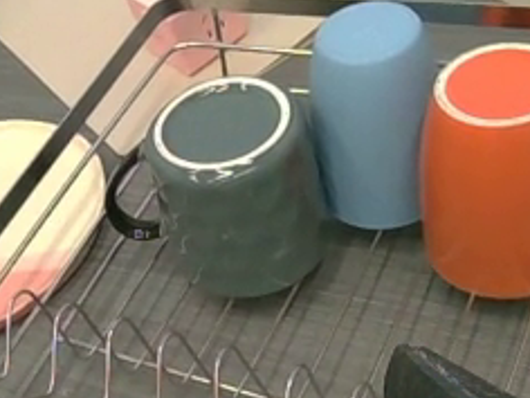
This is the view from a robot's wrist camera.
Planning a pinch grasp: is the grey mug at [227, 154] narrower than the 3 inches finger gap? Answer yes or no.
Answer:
No.
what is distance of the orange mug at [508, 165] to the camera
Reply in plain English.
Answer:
Approximately 14.9 inches.
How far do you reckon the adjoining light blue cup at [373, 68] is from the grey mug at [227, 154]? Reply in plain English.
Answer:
Just about 3.2 inches.
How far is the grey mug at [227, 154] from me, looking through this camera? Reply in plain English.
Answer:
The camera is 16.8 inches from the grey mug at [227, 154].
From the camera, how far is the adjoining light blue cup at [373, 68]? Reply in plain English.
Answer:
It's about 16.5 inches away.
